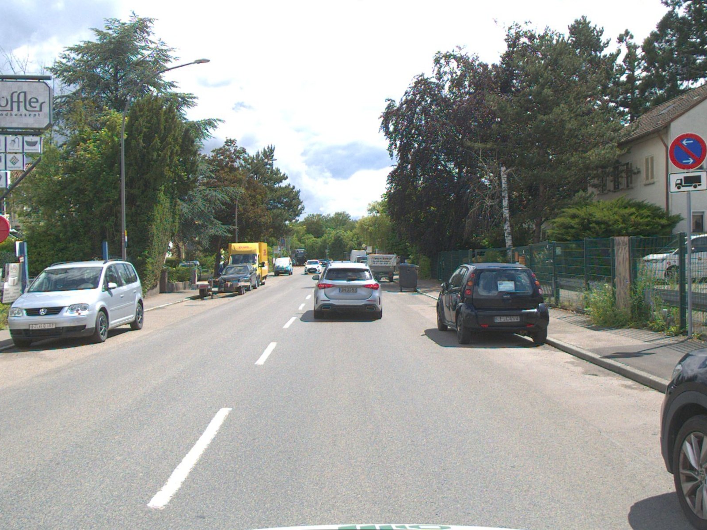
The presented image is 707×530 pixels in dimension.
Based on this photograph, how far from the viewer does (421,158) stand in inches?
1609

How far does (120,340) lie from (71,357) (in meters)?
2.51

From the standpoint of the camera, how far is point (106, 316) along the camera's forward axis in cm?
1481

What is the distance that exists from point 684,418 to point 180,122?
37.8 metres

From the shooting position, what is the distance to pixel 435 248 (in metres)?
42.0

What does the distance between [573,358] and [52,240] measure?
26606 millimetres

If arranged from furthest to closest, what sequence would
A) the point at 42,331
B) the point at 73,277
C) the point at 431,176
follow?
the point at 431,176, the point at 73,277, the point at 42,331

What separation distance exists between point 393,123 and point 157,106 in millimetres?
15367

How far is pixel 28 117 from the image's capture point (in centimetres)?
1909

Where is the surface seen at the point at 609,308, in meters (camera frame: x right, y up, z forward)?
(5.39, -0.87, 15.02)

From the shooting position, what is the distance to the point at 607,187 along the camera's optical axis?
1606 inches

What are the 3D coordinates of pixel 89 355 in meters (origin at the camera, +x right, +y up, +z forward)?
(-4.57, -1.49, 12.41)

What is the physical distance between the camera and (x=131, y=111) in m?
31.3

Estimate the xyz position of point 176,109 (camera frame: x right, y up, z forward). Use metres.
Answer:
(-8.11, 6.78, 32.64)

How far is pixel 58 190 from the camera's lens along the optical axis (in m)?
30.8

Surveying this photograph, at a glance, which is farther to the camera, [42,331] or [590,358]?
[42,331]

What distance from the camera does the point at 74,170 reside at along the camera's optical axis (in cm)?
3138

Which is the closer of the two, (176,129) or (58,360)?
(58,360)

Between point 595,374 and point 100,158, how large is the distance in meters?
26.2

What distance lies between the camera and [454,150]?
39932 mm

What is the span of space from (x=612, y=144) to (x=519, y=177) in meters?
6.23

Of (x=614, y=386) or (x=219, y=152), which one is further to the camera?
(x=219, y=152)

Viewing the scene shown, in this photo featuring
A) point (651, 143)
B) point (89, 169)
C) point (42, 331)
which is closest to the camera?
point (42, 331)
